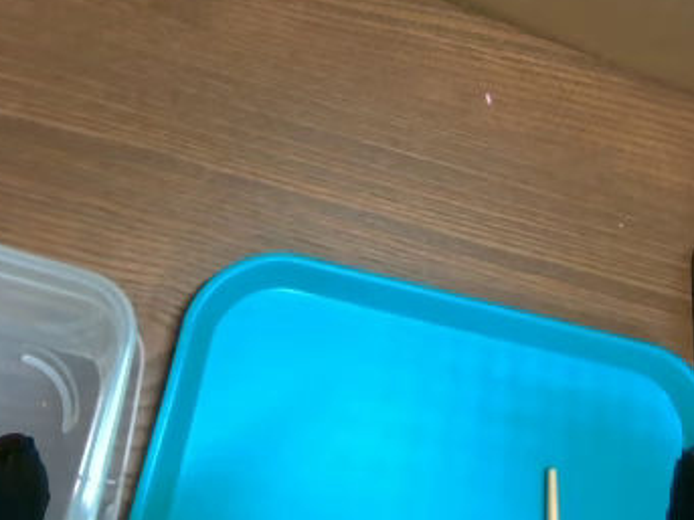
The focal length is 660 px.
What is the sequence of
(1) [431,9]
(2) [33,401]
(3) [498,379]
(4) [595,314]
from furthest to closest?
1. (1) [431,9]
2. (4) [595,314]
3. (3) [498,379]
4. (2) [33,401]

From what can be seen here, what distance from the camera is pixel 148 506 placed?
28.5 centimetres

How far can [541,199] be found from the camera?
0.40 meters

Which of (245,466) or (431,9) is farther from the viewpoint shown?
(431,9)

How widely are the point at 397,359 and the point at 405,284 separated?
0.04 metres

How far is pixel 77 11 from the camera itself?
0.35 m

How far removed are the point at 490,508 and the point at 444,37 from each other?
0.927 feet

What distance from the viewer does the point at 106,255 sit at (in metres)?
0.32

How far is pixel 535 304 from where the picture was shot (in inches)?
14.96

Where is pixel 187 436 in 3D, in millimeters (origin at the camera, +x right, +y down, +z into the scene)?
(-73, 81, 305)

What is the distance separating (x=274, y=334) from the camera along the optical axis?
32.9 cm

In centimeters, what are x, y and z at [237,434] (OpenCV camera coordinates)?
(-5.1, 8.1, 31.1)

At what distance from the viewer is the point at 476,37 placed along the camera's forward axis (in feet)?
1.40

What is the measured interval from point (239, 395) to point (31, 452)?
22.5 centimetres

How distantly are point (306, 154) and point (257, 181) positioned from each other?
0.03m

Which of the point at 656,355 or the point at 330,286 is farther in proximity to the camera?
the point at 656,355

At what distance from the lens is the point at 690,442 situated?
0.37 metres

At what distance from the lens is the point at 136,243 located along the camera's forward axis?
1.069 feet

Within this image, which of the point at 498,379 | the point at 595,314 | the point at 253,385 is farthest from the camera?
the point at 595,314

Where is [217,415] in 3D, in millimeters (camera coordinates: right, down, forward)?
(-60, 73, 311)

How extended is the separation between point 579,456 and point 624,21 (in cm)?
27.3

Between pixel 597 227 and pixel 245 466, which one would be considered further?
pixel 597 227

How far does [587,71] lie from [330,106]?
0.629 feet
